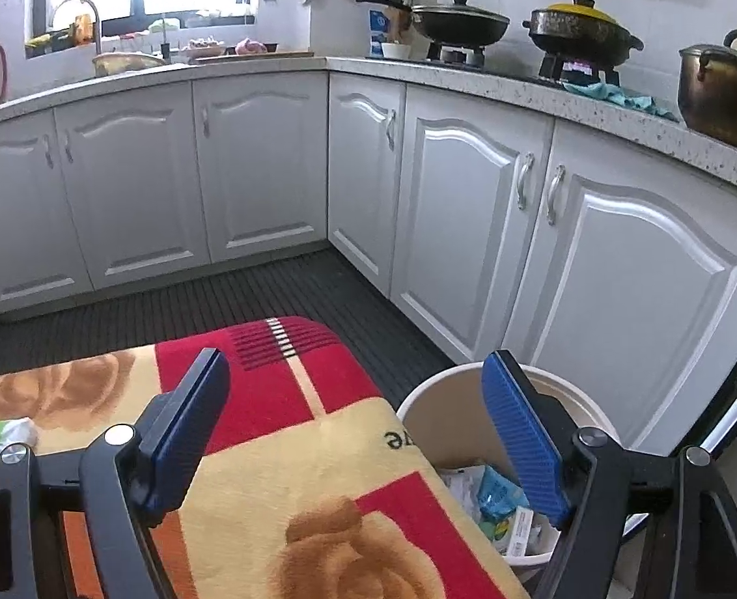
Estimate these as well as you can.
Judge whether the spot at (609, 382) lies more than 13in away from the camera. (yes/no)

Yes

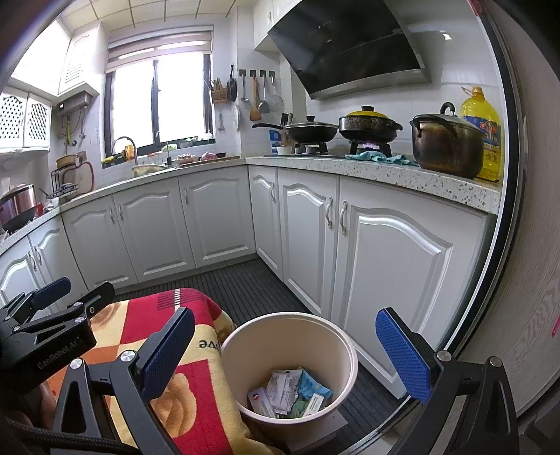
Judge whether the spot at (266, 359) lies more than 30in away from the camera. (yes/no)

No

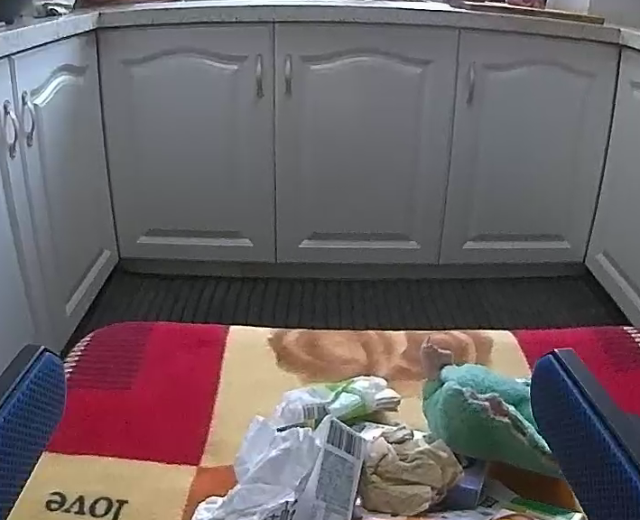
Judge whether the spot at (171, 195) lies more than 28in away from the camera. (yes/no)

Yes

